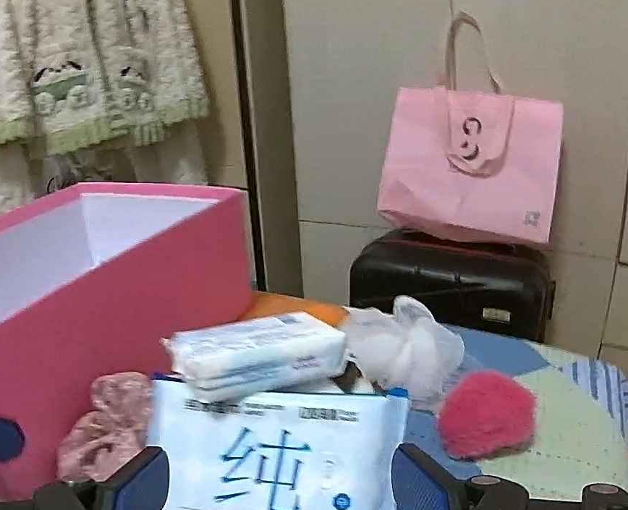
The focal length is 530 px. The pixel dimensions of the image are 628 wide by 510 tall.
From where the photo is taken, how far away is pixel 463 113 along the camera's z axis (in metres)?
0.930

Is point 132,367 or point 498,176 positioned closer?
point 132,367

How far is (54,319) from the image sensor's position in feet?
0.900

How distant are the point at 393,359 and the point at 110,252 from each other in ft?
1.114

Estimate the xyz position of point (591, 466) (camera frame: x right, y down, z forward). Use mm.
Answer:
(172, 121, 279)

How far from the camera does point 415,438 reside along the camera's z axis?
311 mm

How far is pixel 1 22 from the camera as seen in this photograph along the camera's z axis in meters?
0.867

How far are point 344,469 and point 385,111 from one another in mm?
934

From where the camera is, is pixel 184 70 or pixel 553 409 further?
pixel 184 70

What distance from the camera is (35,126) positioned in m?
0.988

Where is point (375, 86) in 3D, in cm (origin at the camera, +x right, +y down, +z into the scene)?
(12.5, -34.4, 105.5)

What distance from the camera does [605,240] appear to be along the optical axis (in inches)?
37.92

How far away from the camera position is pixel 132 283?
333 mm

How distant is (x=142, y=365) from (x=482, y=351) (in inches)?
10.14

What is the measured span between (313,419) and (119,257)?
0.543 ft

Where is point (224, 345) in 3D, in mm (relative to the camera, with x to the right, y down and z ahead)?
(-41, 41, 243)

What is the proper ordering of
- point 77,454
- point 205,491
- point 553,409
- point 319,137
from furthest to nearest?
point 319,137, point 553,409, point 77,454, point 205,491

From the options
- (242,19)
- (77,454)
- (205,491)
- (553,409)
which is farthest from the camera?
(242,19)

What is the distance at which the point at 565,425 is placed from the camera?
0.317 meters

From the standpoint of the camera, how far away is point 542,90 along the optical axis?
924 mm

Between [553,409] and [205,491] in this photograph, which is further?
[553,409]

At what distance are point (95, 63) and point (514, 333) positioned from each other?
98.3 cm

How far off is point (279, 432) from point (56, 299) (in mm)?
145
